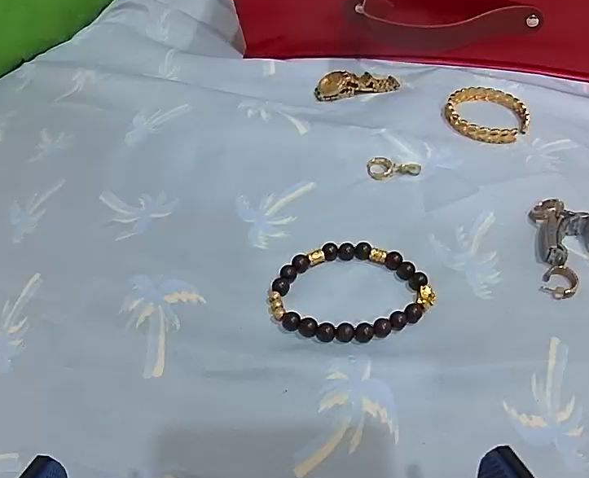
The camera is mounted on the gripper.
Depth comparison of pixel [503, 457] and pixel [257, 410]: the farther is pixel [257, 410].
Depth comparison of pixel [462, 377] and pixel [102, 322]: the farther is pixel [102, 322].
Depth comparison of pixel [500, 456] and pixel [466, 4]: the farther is pixel [466, 4].
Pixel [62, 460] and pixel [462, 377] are one hundred seventy-five millimetres apart.
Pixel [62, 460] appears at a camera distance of one hundred eighty-three millimetres.
